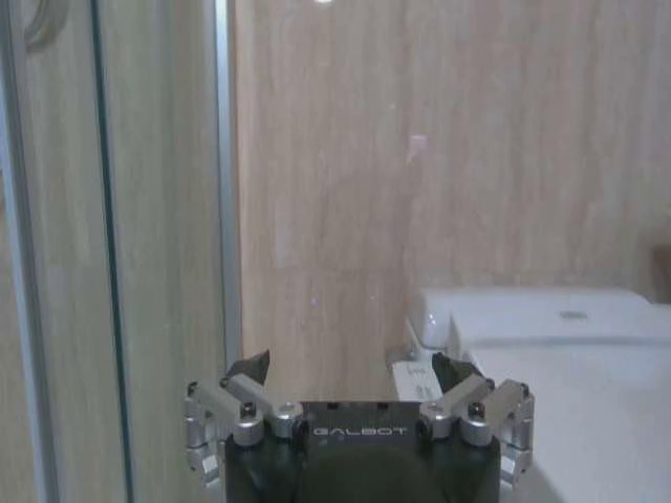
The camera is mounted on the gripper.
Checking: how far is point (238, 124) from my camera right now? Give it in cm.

73.3

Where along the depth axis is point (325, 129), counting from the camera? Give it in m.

0.730

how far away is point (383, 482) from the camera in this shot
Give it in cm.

10.6

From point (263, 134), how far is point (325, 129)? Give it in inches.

5.3

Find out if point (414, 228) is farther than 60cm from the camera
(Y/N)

Y

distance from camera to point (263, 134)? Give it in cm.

73.5

